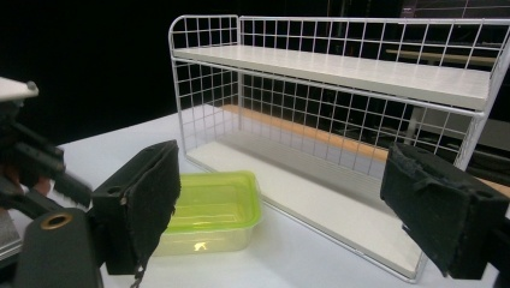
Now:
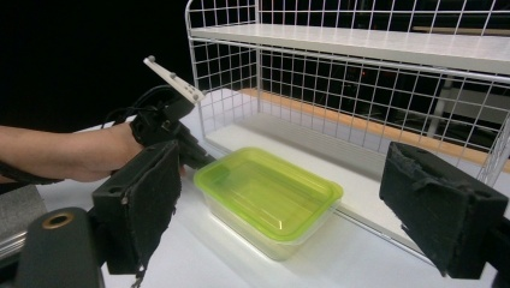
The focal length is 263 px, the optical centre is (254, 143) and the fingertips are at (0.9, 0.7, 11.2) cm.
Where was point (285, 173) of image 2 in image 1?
[265, 191]
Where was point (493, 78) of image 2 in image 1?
[449, 109]
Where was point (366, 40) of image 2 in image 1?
[340, 67]
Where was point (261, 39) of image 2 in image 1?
[242, 62]
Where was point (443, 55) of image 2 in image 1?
[406, 87]
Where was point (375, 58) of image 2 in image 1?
[348, 86]
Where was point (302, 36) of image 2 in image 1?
[281, 61]
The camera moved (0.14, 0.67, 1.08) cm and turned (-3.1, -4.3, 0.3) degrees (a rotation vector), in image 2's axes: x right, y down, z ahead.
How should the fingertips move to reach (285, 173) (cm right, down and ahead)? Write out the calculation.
Same point in image 1: (265, 191)
Lens distortion: small
Corrected for the turn = (265, 191) rotated by (3.1, 4.3, -0.3) degrees = (285, 177)
Disparity in y = 177 − 173 = 4 px, too small to triangulate
Estimated depth ≈ 34.1 cm
Right of the camera = (x − centre x) × depth / focal length = (285 − 254) × 34.1 / 263 = 4.0 cm
Down from the camera = (y − centre y) × depth / focal length = (173 − 143) × 34.1 / 263 = 3.9 cm
Offset = (right, down, depth) − fingertips = (4.0, 3.9, 34.1) − (0.9, 0.7, 11.2) = (3.1, 3.2, 22.9) cm
Between the fingers? no
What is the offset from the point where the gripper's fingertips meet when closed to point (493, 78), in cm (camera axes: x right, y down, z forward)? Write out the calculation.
Same point in image 1: (449, 109)
Lens distortion: small, but the shift is too small to rely on once the turn is undone
Estimated depth ≈ 19.4 cm
Right of the camera ≈ 17.9 cm
Down from the camera ≈ -4.9 cm
Offset = (right, down, depth) − fingertips = (17.9, -4.9, 19.4) − (0.9, 0.7, 11.2) = (17.0, -5.6, 8.2) cm
Between the fingers? no
